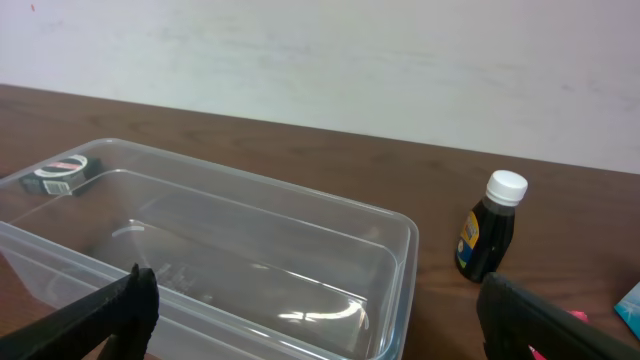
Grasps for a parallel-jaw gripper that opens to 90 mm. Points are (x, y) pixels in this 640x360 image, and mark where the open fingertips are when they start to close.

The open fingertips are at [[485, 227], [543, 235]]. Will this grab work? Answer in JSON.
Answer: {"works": false, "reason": "misses"}

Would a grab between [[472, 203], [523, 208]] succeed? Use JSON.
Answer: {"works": true}

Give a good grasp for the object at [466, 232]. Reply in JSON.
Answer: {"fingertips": [[469, 196], [527, 219]]}

